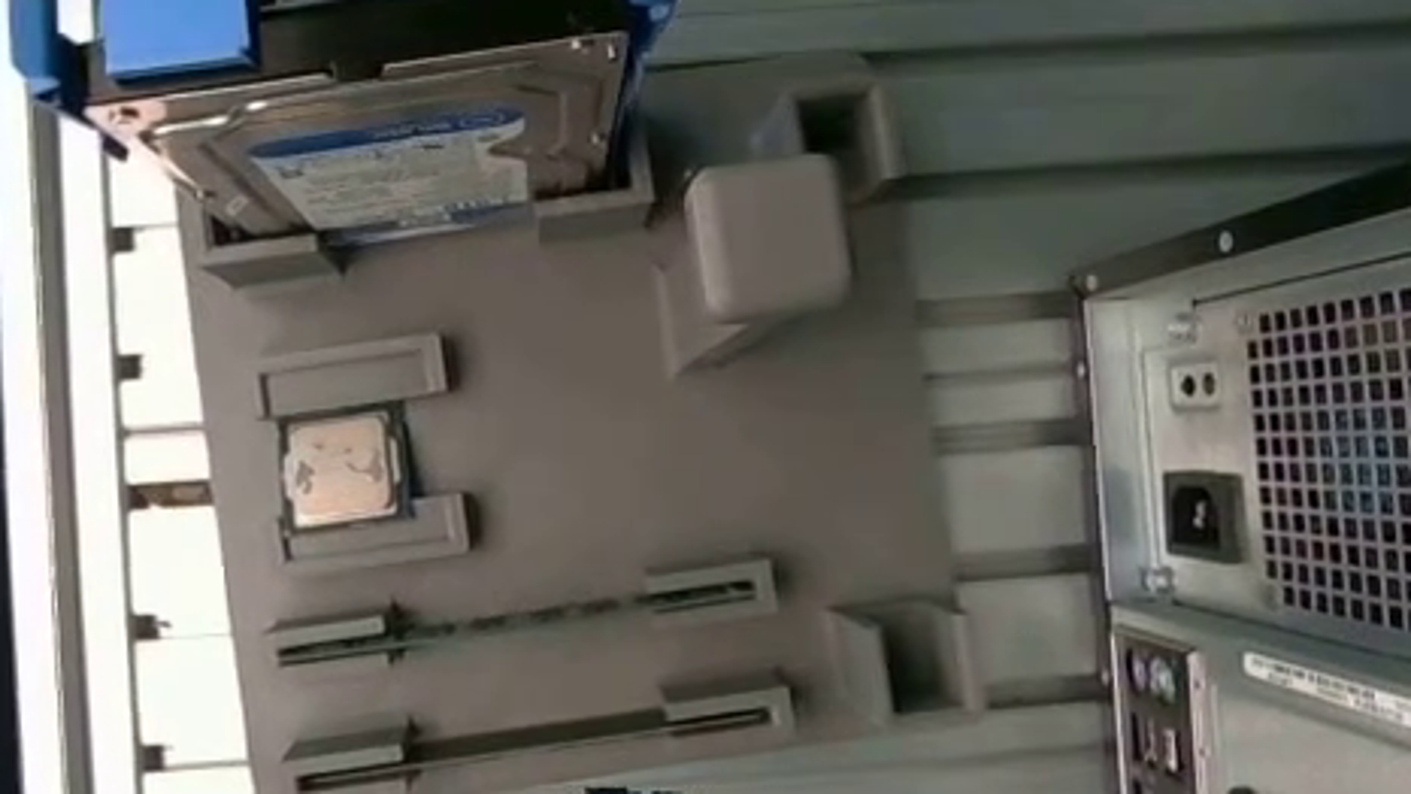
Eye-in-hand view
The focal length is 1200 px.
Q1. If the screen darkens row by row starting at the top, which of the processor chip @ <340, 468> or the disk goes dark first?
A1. the disk

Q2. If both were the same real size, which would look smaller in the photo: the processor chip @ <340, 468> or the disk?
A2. the processor chip

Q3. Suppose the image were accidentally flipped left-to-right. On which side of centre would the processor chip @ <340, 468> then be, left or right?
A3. right

